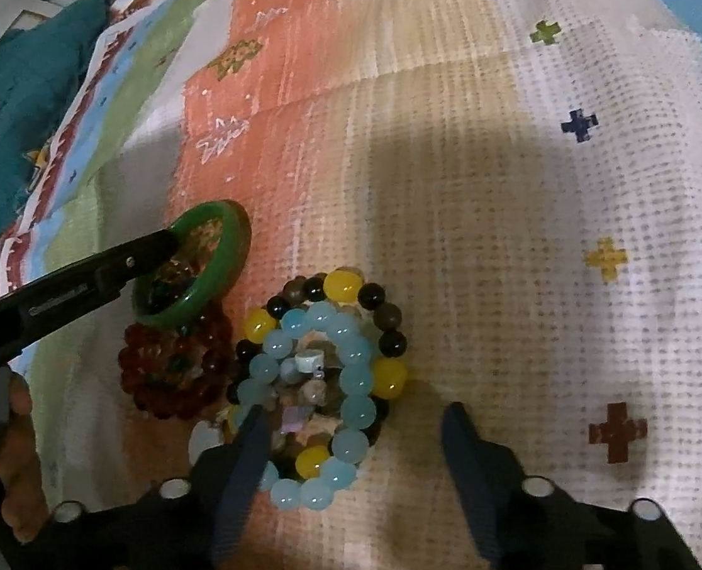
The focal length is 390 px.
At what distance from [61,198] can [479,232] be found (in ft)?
1.45

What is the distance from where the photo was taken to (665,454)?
0.08 metres

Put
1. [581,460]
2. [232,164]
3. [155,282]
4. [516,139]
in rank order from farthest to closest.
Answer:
[232,164]
[155,282]
[516,139]
[581,460]

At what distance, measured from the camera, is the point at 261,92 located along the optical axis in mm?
216

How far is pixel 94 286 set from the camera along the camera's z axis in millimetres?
124

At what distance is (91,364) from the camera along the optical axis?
0.701 feet

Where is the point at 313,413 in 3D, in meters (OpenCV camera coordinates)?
(-0.014, 0.047, 0.135)

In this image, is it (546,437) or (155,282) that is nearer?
(546,437)

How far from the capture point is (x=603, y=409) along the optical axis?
0.10 m

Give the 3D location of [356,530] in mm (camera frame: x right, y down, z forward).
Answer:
(2, 86, 117)

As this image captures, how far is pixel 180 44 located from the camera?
0.32 meters

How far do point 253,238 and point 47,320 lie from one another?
0.10m

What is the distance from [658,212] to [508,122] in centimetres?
7.0

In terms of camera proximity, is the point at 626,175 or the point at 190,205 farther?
the point at 190,205

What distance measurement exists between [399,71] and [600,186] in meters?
0.11

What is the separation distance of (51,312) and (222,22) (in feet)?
1.02

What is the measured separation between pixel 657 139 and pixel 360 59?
15.3 centimetres

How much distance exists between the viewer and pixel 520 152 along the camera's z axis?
0.442 ft

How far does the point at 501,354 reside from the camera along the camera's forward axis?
118 millimetres

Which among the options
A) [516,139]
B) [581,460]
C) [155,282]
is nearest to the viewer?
[581,460]

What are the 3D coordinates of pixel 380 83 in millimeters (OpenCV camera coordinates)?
(14, -102, 176)

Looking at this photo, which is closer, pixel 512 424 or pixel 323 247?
pixel 512 424

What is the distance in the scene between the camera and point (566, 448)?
0.323 ft
